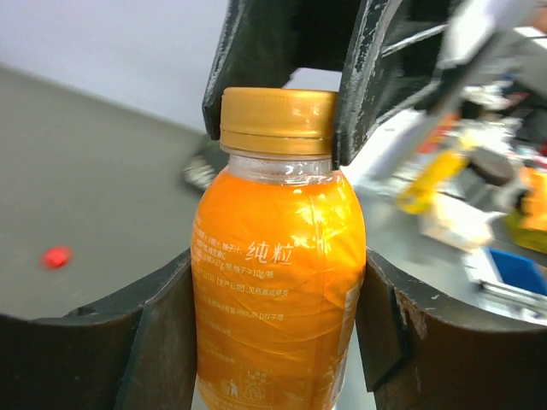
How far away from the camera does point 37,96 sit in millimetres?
661

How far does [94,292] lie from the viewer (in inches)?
18.21

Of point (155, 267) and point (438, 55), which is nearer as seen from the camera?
point (438, 55)

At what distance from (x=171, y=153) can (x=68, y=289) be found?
0.336 metres

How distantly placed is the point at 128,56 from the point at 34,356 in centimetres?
77.6

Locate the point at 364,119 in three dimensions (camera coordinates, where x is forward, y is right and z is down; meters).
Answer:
(0.107, 0.028, -0.028)

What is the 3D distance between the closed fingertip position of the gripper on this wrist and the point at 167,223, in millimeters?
472

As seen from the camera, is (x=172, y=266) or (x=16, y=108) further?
(x=16, y=108)

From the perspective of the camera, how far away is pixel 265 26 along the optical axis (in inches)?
4.85

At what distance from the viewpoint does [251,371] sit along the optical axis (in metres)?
0.103

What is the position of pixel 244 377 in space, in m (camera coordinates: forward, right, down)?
(0.104, -0.010, 0.054)

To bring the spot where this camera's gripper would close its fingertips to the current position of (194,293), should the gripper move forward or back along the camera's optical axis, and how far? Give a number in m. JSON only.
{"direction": "back", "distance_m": 0.039}

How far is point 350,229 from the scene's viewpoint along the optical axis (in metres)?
0.103

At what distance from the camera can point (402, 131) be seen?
2.620 ft

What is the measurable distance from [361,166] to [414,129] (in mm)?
161

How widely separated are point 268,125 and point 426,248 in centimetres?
79.2

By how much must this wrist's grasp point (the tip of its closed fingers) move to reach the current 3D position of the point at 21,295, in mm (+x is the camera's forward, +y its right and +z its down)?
(278, -333, 97)

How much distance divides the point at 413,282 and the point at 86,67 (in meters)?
0.827

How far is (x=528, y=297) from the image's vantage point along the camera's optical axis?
2.494 ft

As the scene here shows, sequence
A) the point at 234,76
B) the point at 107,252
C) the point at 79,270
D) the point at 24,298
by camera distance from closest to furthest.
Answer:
the point at 234,76, the point at 24,298, the point at 79,270, the point at 107,252

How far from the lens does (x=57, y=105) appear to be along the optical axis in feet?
2.175

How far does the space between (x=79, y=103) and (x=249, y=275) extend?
757 mm

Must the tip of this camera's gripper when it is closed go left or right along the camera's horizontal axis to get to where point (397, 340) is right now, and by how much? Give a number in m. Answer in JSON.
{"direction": "right", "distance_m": 0.028}

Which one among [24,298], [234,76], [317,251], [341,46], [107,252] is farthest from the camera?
[107,252]

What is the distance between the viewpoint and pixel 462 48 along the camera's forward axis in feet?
1.394

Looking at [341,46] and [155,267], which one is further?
[155,267]

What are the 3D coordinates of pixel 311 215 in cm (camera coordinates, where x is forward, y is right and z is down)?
(9.6, 1.0, 0.3)
